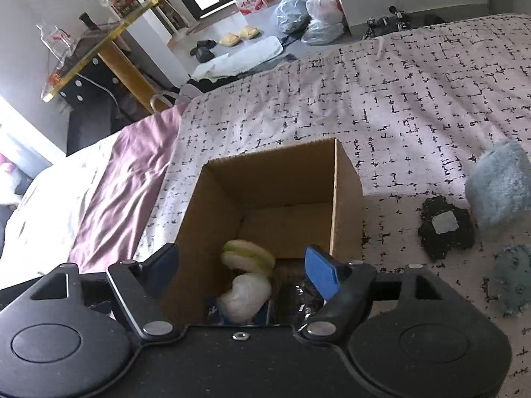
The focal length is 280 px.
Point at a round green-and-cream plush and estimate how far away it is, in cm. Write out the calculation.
Position in the image: (247, 257)
Edge pixels: (245, 272), (251, 242)
Apparent size = sqrt((251 - 245)^2 + (272 - 242)^2) = 31 px
True size ≈ 3.0 cm
Depth = focal length * true size / apparent size = 280 * 3.0 / 31 = 27.1 cm
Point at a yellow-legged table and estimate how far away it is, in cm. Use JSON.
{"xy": [103, 44], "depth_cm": 61.2}
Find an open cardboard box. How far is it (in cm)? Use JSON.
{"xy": [345, 178], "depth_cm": 21.7}
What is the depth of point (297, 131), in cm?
39.2
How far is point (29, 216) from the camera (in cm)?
85.9
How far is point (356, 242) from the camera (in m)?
0.228
